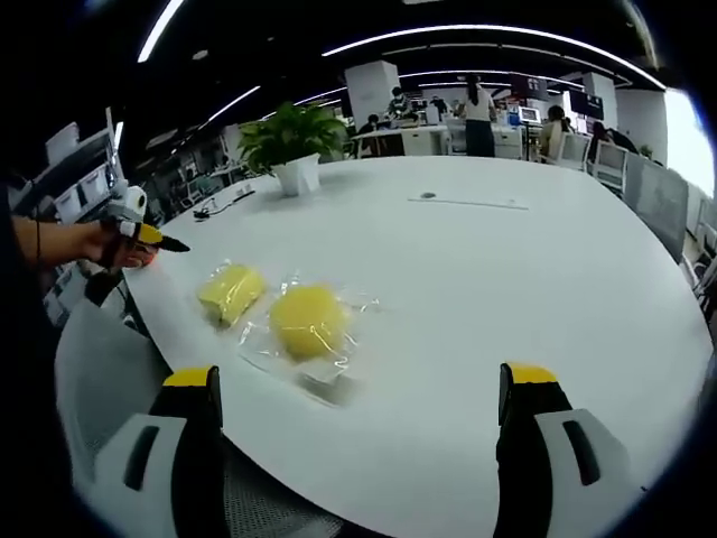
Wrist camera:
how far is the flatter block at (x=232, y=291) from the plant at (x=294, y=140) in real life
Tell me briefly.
From the plant at (x=294, y=140) to the flatter block at (x=232, y=291) it is 54.6 centimeters.
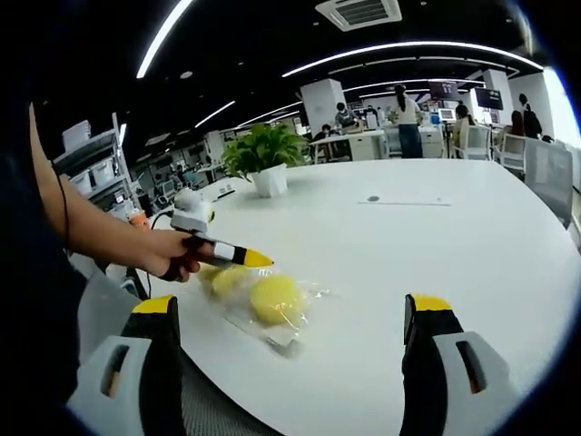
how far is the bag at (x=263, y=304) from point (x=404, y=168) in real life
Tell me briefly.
From point (x=404, y=168) to the bag at (x=263, y=304) it is 83.8 centimeters.
